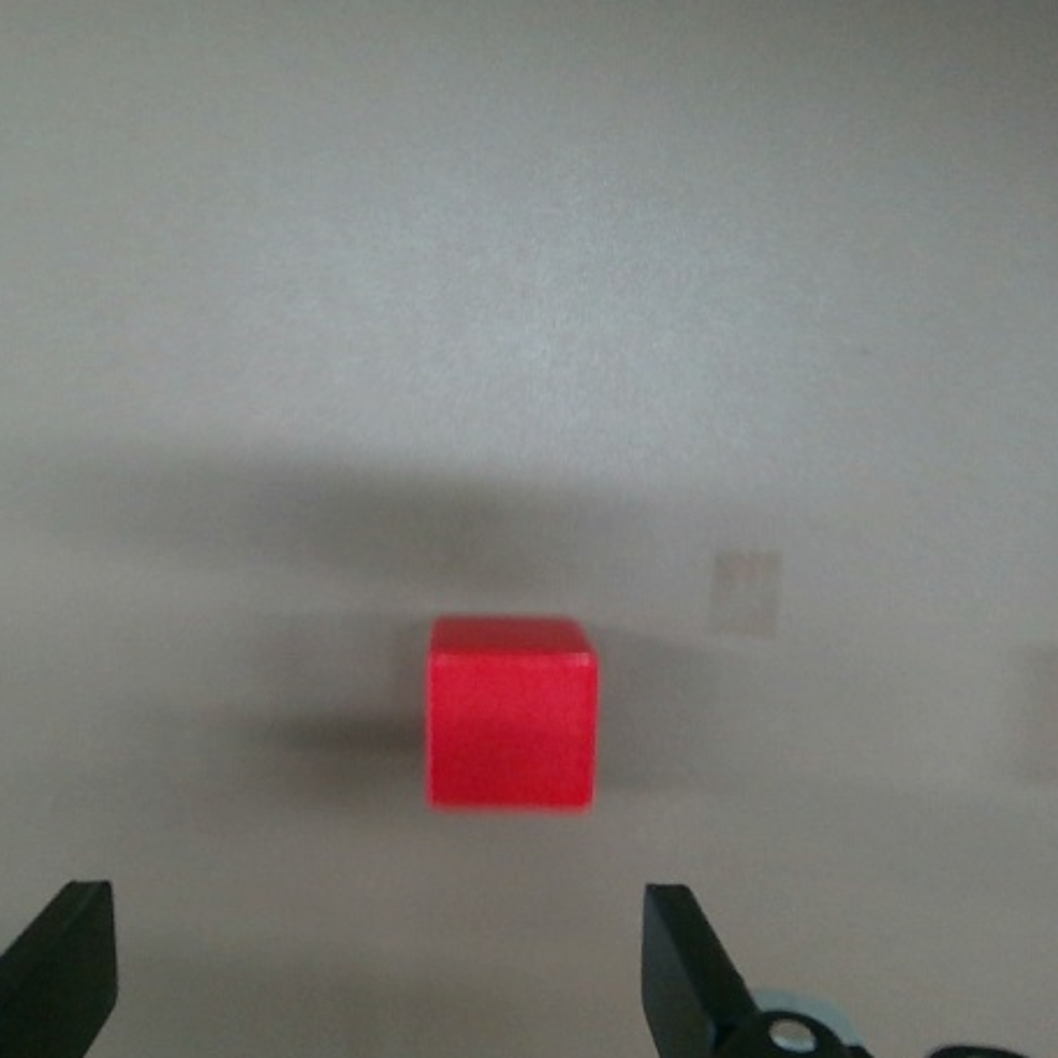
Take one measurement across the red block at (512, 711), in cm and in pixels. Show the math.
Physical size ≈ 4.9 cm
Edges: (427, 711), (596, 711)
Size in pixels = 596 − 427 = 169 px
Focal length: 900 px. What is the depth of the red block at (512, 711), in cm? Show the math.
Depth = focal length × physical size ÷ size in pixels = 900 × 4.9 ÷ 169 = 26.1 cm
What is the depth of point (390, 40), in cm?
27.4
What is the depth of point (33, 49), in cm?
27.6
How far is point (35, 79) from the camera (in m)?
0.28
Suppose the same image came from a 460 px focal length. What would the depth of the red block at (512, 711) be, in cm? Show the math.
Depth = focal length × physical size ÷ size in pixels = 460 × 4.9 ÷ 169 = 13.3 cm
